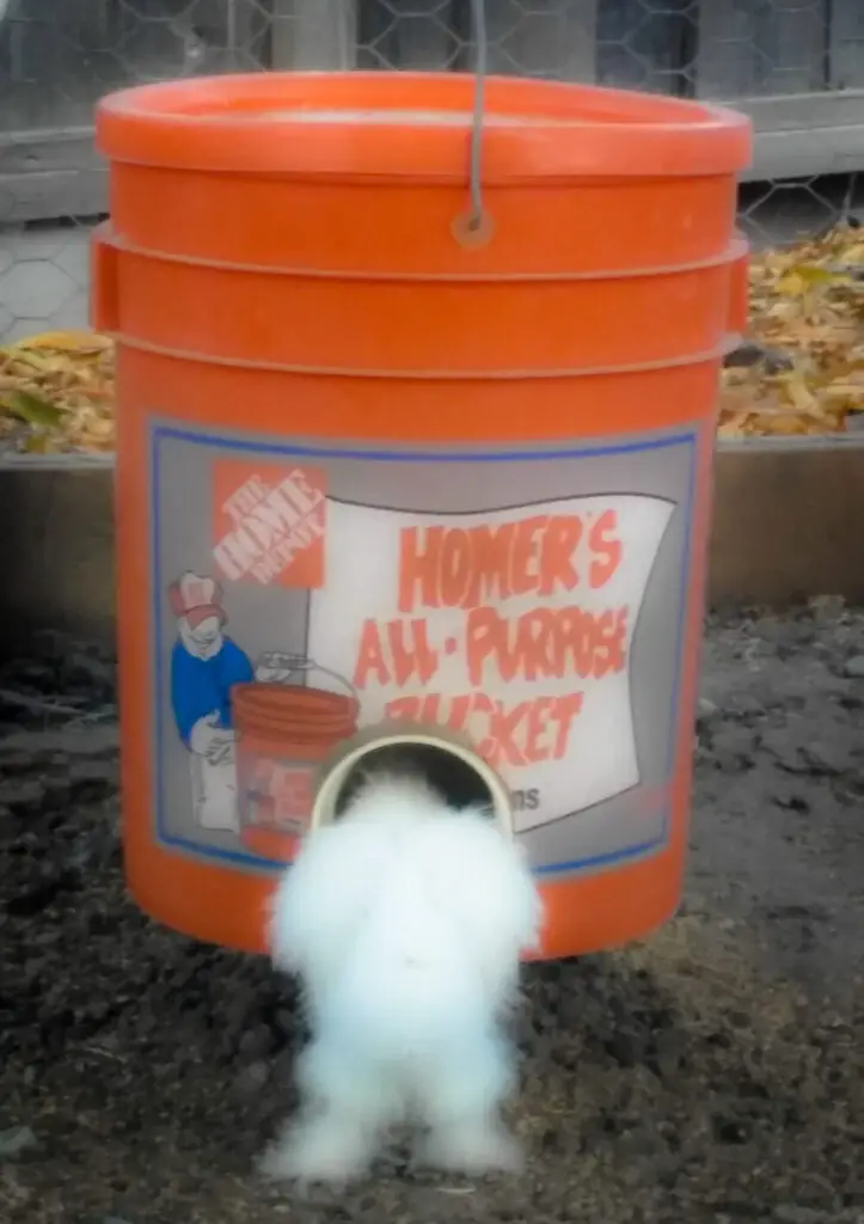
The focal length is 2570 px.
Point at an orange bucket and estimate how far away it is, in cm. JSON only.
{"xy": [411, 465], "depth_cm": 114.9}
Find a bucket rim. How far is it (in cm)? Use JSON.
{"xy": [409, 145], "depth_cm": 110.5}
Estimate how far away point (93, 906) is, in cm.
137.4
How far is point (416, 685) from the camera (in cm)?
117.5
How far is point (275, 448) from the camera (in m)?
1.159
